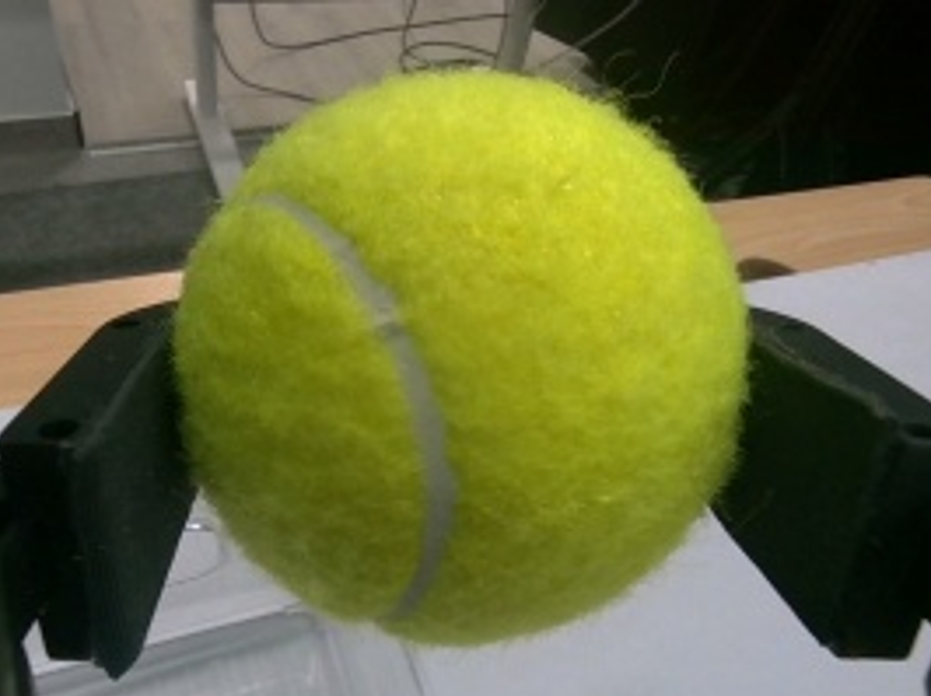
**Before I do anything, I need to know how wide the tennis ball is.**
6.7 cm

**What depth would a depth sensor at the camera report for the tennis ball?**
7.5 cm

